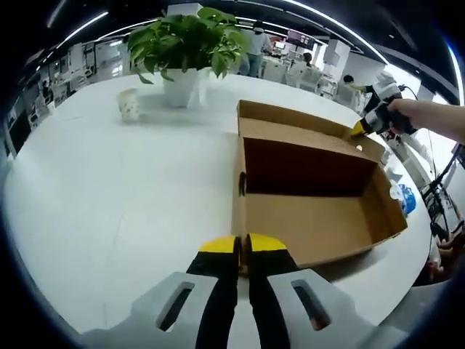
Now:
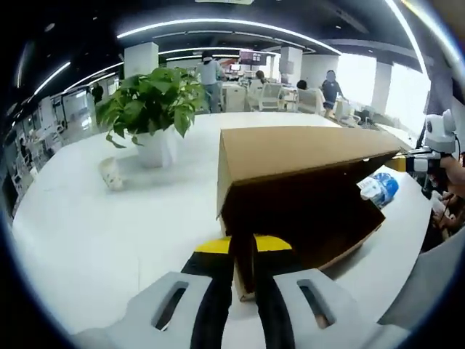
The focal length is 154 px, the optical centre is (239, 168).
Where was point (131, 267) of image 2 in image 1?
[119, 199]
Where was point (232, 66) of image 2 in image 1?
[277, 43]
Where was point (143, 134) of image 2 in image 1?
[175, 69]
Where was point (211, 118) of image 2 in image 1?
[246, 79]
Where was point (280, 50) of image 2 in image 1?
[328, 41]
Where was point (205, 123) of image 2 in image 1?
[239, 82]
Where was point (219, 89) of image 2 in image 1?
[260, 60]
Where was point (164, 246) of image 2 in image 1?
[163, 183]
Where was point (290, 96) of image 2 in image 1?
[329, 87]
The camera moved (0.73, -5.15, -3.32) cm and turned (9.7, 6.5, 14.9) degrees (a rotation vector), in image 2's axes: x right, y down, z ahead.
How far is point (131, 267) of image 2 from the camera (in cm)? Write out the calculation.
In image 1: (119, 199)
Lens distortion: too large to triangulate
Depth ≈ 18.9 cm
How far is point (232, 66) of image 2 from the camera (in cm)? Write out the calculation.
In image 1: (277, 43)
Lens distortion: too large to triangulate
Depth ≈ 540.4 cm
